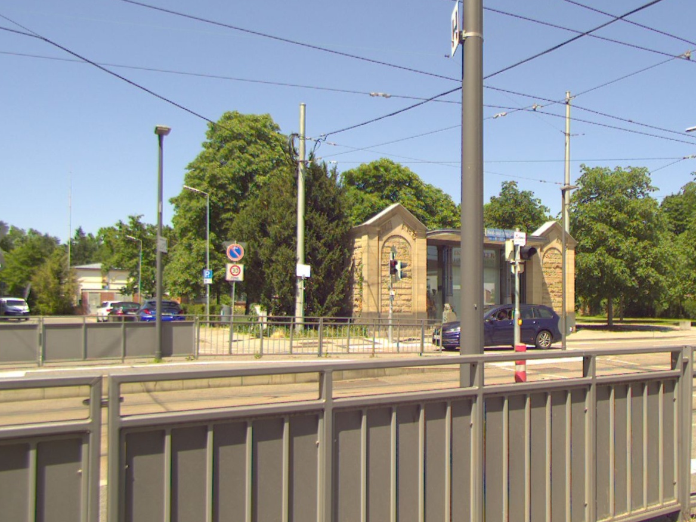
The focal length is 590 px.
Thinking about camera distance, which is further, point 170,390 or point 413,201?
point 413,201

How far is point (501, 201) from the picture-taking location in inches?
1586

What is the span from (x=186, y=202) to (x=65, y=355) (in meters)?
28.1

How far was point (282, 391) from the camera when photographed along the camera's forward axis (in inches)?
375

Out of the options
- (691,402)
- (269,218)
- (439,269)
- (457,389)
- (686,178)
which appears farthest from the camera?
(686,178)

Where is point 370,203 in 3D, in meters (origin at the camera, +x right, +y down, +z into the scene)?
(1.69, -4.09, 43.98)

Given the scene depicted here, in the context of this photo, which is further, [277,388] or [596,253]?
[596,253]

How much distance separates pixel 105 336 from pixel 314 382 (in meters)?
4.57

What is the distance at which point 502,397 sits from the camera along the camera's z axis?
353 inches

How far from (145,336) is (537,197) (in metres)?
33.2

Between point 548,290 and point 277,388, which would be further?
point 548,290

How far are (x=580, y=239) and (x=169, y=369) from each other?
26.9 m

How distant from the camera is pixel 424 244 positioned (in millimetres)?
30254

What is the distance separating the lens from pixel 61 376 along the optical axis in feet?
30.8

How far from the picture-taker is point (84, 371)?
963 centimetres

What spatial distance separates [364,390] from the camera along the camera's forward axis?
9554 mm

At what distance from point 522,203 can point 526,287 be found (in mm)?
13823

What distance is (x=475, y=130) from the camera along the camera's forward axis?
278cm

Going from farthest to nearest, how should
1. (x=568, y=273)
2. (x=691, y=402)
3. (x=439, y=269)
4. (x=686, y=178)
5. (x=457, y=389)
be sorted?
(x=686, y=178) → (x=568, y=273) → (x=439, y=269) → (x=457, y=389) → (x=691, y=402)

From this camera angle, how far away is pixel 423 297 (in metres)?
29.4

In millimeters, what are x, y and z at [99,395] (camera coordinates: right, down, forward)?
(-3729, 1966, 9202)

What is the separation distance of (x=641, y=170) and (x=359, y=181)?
2182 cm

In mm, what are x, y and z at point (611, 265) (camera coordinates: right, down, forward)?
(13860, 185, 29814)
